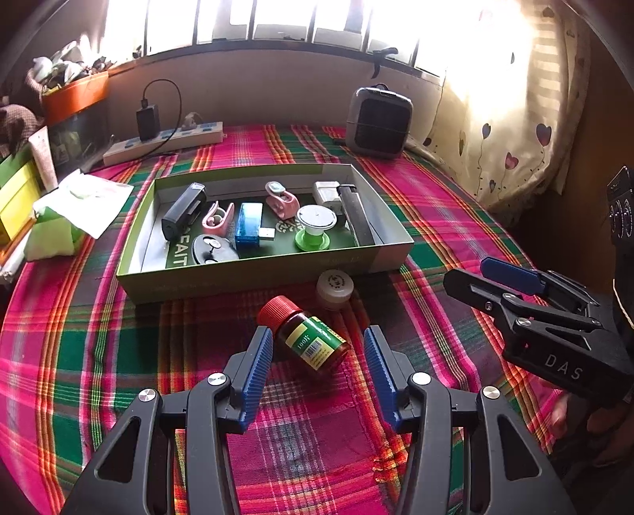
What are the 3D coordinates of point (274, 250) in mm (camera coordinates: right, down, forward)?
(-38, -17, 218)

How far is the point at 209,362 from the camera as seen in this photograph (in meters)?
0.143

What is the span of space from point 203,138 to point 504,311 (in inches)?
19.26

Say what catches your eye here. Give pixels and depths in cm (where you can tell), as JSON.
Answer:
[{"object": "green-based spool", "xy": [313, 228], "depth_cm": 19.8}, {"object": "green box", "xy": [262, 273], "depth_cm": 17.3}, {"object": "red cap", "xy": [279, 313], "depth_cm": 14.8}, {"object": "grey fan heater", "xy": [379, 123], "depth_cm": 37.5}, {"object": "small white jar", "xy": [335, 288], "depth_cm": 17.7}, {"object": "curtain", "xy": [515, 119]}]

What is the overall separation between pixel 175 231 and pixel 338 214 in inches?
6.68

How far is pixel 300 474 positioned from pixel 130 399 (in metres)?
0.120

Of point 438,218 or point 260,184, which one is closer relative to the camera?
point 260,184

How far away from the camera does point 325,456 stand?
0.114 m

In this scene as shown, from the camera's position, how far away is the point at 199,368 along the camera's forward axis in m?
0.140

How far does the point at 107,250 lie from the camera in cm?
18.9

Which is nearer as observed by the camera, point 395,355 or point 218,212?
point 395,355

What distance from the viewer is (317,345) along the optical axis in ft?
0.441

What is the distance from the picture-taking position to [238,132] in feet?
1.451

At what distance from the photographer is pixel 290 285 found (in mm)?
196

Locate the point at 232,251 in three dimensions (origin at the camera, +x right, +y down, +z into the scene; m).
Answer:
(-0.070, -0.015, 0.197)

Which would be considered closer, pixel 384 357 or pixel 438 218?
pixel 384 357

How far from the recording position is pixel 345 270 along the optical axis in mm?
202

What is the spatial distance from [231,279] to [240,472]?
0.430 ft
